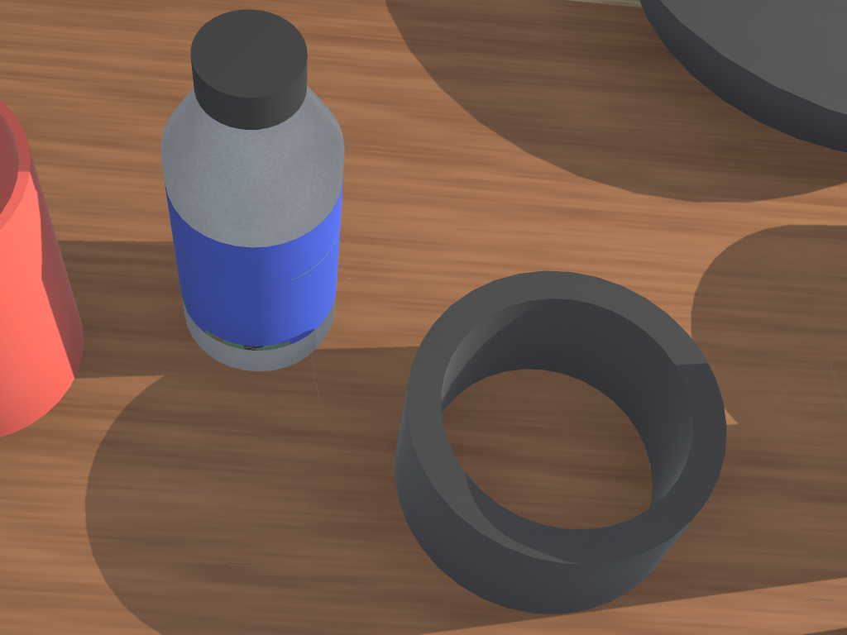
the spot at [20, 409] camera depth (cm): 39.0
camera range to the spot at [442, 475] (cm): 35.3
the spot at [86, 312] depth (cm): 42.3
